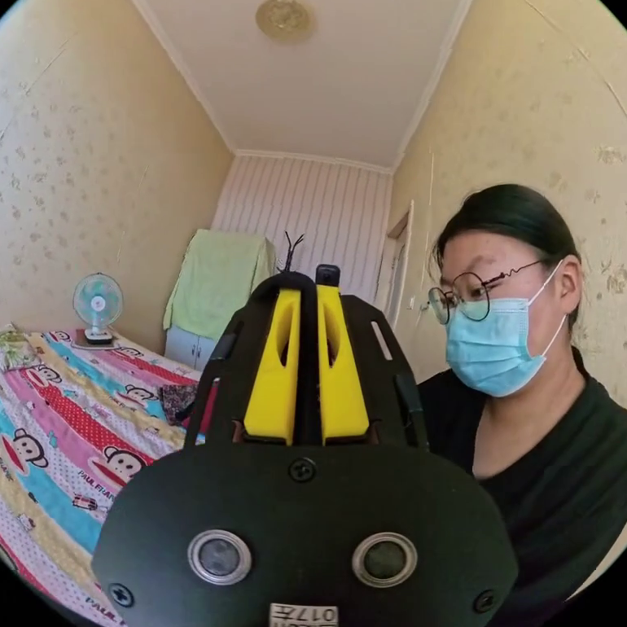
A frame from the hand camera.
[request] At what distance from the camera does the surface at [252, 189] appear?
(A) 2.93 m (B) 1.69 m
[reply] (A) 2.93 m
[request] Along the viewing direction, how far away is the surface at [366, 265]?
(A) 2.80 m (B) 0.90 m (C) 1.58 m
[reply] (A) 2.80 m
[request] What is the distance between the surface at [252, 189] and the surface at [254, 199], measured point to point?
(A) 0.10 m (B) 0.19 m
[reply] (B) 0.19 m
